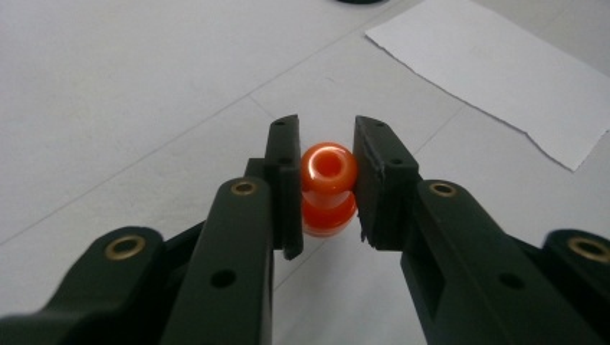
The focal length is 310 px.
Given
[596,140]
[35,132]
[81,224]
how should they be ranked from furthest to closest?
[596,140], [35,132], [81,224]

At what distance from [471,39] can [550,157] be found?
10.1cm

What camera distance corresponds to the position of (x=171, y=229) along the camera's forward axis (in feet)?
0.448

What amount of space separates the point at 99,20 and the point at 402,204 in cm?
22.7

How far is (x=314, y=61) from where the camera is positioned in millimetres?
199

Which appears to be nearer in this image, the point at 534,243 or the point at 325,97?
the point at 534,243

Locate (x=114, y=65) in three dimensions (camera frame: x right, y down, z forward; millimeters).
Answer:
(-113, -64, 184)

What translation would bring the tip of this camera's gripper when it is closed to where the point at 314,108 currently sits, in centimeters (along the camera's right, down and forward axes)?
(0.1, -3.2, 7.1)

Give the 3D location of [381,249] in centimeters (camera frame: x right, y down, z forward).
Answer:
(2.2, 2.2, 9.1)

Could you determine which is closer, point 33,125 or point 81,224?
point 81,224

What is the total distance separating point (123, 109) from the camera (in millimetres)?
168

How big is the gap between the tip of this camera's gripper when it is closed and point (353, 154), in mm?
14

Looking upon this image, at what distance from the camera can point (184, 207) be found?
5.60 inches

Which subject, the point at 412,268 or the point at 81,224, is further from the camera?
the point at 81,224

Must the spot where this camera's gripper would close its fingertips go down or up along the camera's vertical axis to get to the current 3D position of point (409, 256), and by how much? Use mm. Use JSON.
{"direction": "down", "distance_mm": 27}

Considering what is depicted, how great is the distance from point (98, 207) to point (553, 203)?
0.221 meters

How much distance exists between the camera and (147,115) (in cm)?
16.7

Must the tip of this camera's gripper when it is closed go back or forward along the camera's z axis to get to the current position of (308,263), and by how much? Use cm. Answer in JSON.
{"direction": "forward", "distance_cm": 2.6}

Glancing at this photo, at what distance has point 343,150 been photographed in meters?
0.107

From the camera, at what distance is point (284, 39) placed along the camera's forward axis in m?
0.207

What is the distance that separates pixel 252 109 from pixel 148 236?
12.1 centimetres

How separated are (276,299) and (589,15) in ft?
1.048

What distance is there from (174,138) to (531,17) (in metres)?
0.276

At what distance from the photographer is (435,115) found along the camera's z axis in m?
0.183

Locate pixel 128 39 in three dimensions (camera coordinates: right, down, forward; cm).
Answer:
(-11.1, -8.4, 19.6)

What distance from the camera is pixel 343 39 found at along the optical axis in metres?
0.212

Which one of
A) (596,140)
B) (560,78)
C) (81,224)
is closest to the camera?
(81,224)
